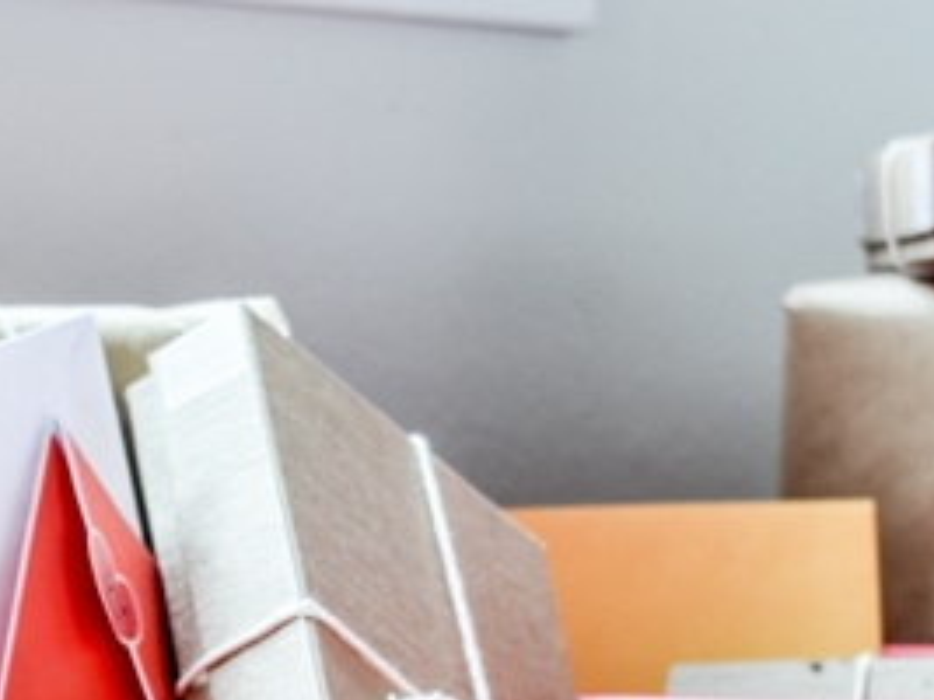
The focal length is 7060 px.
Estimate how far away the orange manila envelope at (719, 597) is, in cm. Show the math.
Endpoints: (556, 602), (881, 590)
Actual size ≈ 6.6 cm
Size in the image = √((881 - 556)² + (602 - 590)²) = 325 px
Depth = focal length × actual size / size in the image = 7060 × 6.6 / 325 = 143.4 cm
